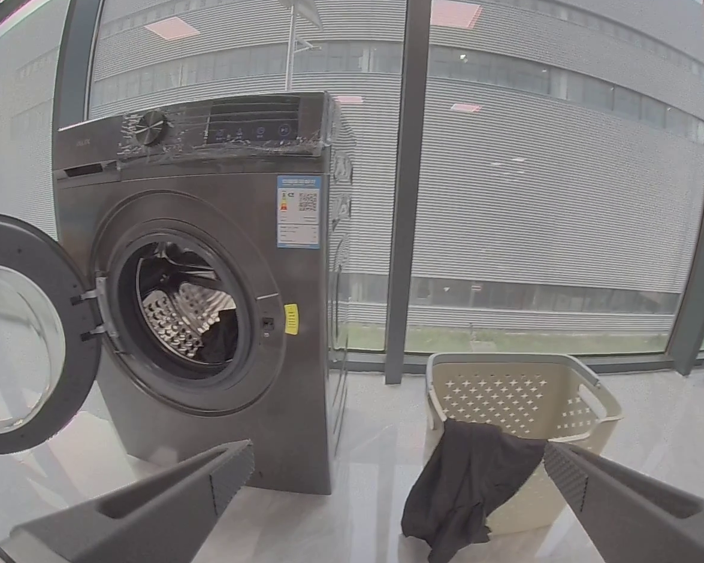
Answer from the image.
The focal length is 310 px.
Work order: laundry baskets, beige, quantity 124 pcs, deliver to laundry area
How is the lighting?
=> The scene is brightly lit, with daylight coming through the large windows and ceiling lights reflected in the glass.
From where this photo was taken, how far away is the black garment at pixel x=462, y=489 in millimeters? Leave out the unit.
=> 426
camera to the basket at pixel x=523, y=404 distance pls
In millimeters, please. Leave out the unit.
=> 675
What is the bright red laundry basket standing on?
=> The basket is beige rather than red, and it stands on a pale, shiny floor.
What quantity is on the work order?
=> 124 pcs
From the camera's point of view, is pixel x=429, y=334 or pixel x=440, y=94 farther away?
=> pixel x=429, y=334
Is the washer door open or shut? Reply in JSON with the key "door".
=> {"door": "open"}
